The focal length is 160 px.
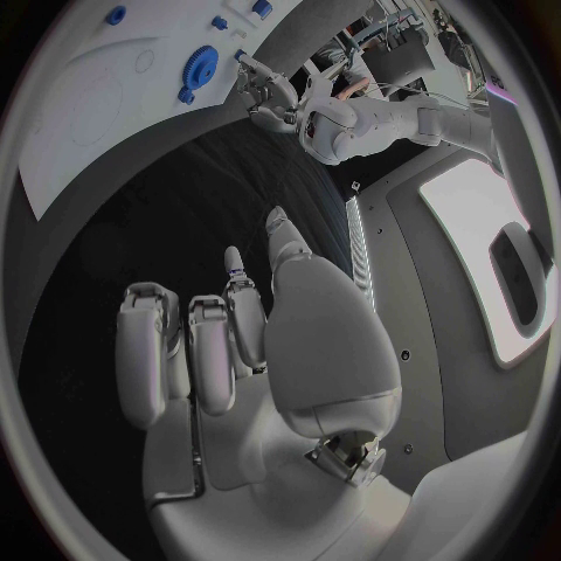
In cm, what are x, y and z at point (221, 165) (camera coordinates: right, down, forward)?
(-28.8, -48.3, 71.5)

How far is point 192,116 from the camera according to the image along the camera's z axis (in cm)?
22.3

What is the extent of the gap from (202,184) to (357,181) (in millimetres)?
2863

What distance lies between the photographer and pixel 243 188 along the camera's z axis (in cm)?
79.6

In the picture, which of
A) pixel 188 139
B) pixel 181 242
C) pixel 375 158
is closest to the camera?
pixel 188 139

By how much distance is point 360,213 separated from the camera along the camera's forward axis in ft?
7.731

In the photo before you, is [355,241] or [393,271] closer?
[393,271]

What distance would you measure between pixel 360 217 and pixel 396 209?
0.646m

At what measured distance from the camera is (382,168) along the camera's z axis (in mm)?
2131

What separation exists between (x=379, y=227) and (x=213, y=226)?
7.123ft

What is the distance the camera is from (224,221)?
66.4cm

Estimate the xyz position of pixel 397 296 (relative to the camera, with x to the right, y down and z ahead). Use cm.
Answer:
(123.3, 13.2, 131.3)

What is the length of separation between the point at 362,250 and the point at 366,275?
376mm

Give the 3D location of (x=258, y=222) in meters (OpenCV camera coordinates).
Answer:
(-0.093, -0.247, 0.821)

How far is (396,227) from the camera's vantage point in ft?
5.368

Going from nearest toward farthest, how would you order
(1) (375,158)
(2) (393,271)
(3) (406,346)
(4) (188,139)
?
(4) (188,139) < (3) (406,346) < (2) (393,271) < (1) (375,158)

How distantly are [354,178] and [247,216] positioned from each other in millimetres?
2644

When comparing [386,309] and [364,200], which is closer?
[386,309]

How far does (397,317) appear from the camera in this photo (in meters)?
1.231

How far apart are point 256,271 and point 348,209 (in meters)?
2.537

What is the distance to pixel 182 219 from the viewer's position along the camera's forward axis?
0.519 metres

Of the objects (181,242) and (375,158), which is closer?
(181,242)

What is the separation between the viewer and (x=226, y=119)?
361 millimetres
